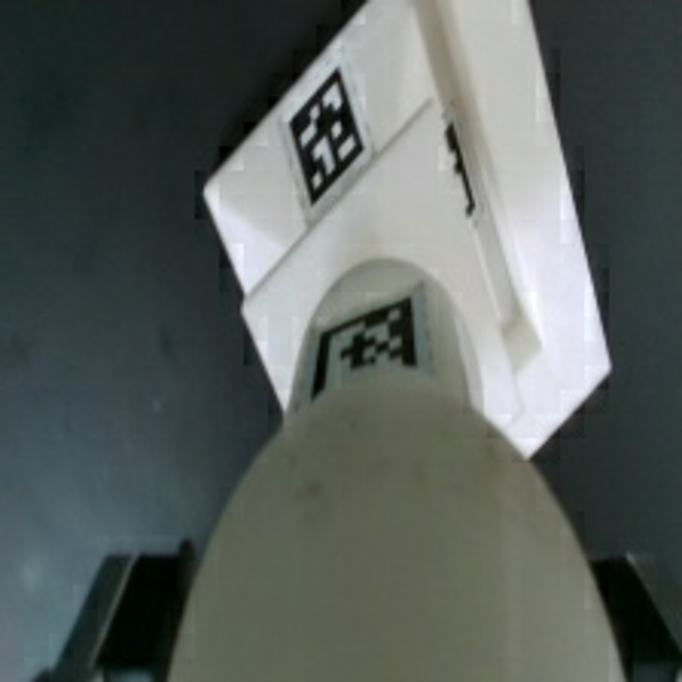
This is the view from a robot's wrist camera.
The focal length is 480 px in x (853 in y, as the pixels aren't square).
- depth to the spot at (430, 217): 4.8 in.
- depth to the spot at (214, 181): 6.7 in.
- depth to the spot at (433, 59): 6.4 in.
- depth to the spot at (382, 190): 4.7 in.
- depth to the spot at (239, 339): 7.5 in.
